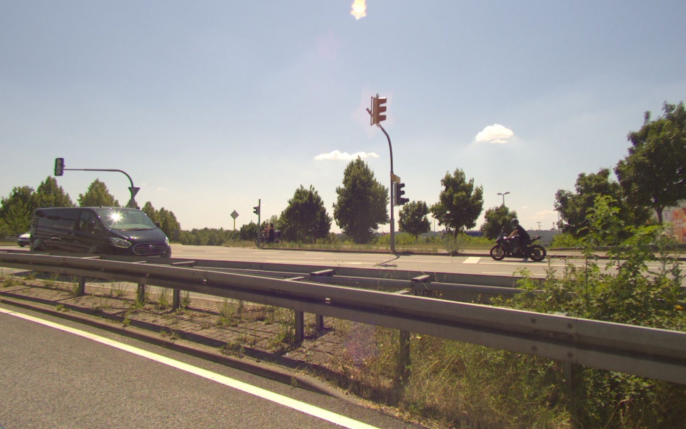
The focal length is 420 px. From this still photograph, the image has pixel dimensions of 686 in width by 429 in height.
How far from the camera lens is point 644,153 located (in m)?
23.9

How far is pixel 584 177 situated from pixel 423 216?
78.9 feet

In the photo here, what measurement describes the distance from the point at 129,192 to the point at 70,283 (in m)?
23.3

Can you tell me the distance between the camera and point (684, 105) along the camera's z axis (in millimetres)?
23322

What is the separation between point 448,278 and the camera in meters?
10.9

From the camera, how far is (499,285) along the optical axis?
383 inches

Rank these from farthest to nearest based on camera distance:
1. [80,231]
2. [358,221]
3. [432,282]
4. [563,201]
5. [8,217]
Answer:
1. [8,217]
2. [358,221]
3. [563,201]
4. [80,231]
5. [432,282]

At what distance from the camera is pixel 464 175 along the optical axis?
1597 inches

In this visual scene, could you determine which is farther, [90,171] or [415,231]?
[415,231]

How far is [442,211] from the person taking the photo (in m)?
41.5

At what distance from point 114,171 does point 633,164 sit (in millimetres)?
33645

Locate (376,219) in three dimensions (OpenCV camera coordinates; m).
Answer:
(2.96, 0.42, 38.49)

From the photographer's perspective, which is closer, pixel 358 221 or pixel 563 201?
pixel 563 201

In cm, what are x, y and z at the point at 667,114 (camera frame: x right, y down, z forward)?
(1761, -529, 2402)

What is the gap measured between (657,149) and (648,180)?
5.27ft

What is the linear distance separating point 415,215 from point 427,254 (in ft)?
113

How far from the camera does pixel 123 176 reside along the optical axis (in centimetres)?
3038

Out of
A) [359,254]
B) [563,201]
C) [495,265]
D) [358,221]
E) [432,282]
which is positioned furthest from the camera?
[358,221]

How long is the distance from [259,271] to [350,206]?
26.7m

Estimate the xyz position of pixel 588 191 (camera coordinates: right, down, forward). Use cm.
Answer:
(1783, -161, 3183)

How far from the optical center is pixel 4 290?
8344 mm

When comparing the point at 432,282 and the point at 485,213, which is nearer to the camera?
the point at 432,282

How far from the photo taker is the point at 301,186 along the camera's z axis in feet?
195
